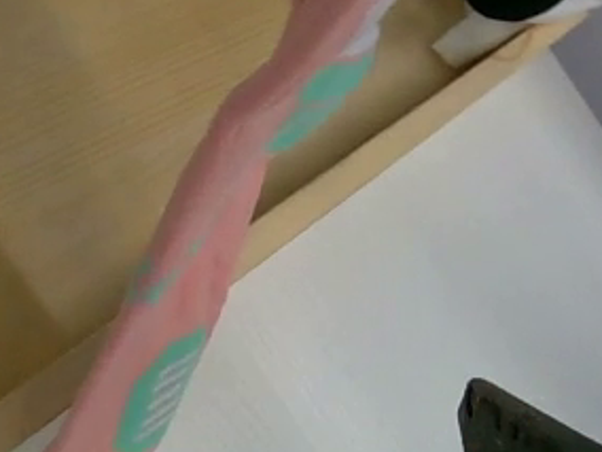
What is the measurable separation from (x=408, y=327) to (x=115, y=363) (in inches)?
10.30

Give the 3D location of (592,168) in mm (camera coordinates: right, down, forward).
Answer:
(208, -40, 630)

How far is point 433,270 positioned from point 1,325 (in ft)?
0.856

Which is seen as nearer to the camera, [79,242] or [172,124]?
[79,242]

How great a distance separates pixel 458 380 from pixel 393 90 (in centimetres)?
18.0

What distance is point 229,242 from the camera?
24.0 centimetres

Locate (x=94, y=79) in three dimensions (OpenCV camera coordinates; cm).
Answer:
(-10.1, -7.1, 40.1)

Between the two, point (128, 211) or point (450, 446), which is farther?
point (450, 446)

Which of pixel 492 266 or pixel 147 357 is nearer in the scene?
pixel 147 357

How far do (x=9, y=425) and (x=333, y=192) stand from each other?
0.633 feet

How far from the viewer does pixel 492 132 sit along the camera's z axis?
0.576 meters

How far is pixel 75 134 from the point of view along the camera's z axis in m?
0.383

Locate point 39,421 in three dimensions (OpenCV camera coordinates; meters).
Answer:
(-0.093, 0.069, 0.281)

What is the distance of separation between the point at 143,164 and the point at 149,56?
6.3 centimetres

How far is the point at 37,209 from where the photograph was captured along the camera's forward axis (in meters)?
0.358

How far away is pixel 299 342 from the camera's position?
42.0cm

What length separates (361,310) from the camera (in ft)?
1.484

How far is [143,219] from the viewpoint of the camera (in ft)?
1.270

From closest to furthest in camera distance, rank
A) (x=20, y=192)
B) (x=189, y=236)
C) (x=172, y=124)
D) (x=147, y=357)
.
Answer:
(x=189, y=236) < (x=147, y=357) < (x=20, y=192) < (x=172, y=124)

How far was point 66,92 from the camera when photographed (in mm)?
389

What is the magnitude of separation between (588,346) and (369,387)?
0.621 feet

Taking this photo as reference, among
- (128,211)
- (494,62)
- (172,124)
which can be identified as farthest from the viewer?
(494,62)

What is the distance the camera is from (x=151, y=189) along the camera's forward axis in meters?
0.397
